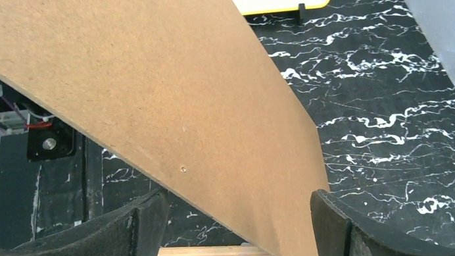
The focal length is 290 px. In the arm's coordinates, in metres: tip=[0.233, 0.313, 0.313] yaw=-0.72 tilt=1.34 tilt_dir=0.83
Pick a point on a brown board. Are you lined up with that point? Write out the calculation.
Brown board: at (152, 72)
Where the gripper would land if it went straight down: (235, 210)
Gap right in the picture ~ -0.047 m
Gap up in the picture ~ 0.056 m
Picture right, in the arm's axes = (cos(yaw), sin(yaw)) = (cos(-0.72), sin(-0.72)) = (0.752, -0.659)
Picture up, in the arm's axes = (-sin(yaw), cos(yaw)) = (0.659, 0.752)
Move = gap right * picture right + gap up * picture up = -0.047 * (0.752, -0.659) + 0.056 * (0.659, 0.752) = (0.002, 0.073) m
Target = tip + move = (0.233, 0.313) + (0.002, 0.073) = (0.235, 0.386) m
Distance to move = sqrt(0.002**2 + 0.073**2) = 0.073 m
Lined up (within 0.02 m)? 0.073 >= 0.02, so no
